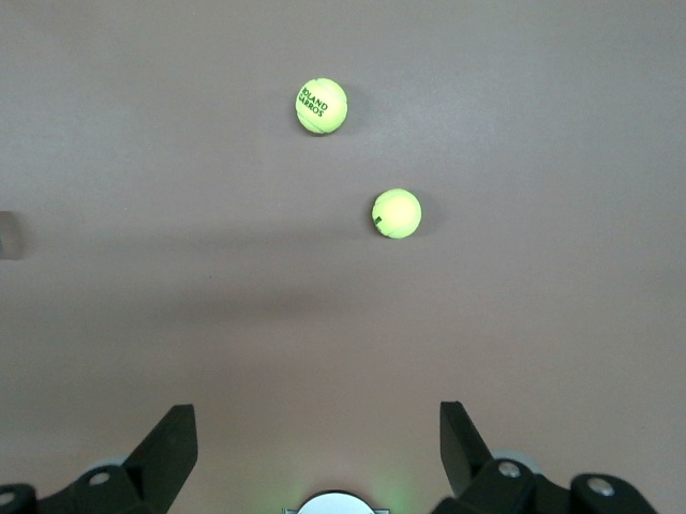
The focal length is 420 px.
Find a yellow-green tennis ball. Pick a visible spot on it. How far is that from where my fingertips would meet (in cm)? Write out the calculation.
Where the fingertips would meet: at (318, 409), depth ≈ 16.4 cm
Yellow-green tennis ball: at (319, 101), depth ≈ 52.0 cm
Forward = object depth - fingertip depth = 52.0 - 16.4 = 35.6 cm
Right of the fingertips ≈ -2.1 cm
Down from the fingertips ≈ -25.8 cm
Straight-line distance = √(forward² + right² + down²) = √(35.6² + (-2.1)² + (-25.8)²) = 44.0 cm
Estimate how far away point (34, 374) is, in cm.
67.3
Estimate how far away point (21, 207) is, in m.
0.61
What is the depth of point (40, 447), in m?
0.70
